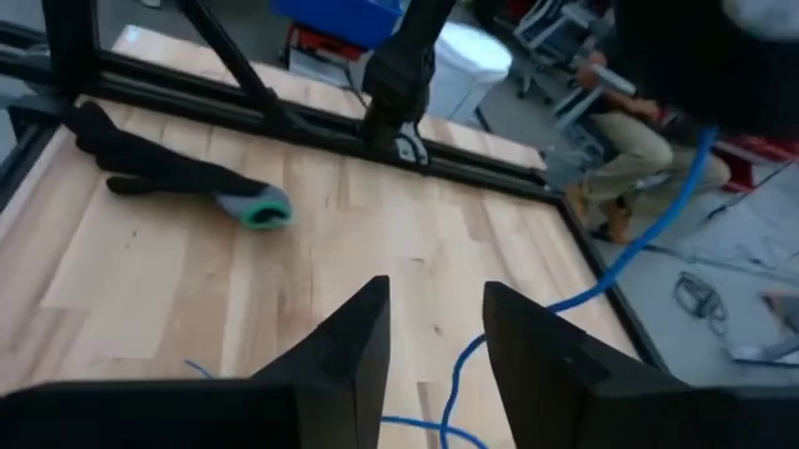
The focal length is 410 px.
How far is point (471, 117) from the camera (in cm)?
264.8
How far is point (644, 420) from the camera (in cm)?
4.7
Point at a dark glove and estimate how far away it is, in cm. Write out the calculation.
Location: (159, 170)
Edge pixels: (75, 134), (274, 226)
Apparent size = sqrt((274 - 75)^2 + (226 - 134)^2) = 219 px
Actual size: about 21.0 cm
Distance = focal length * actual size / apparent size = 410 * 21.0 / 219 = 39.3 cm
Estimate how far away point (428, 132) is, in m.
0.716
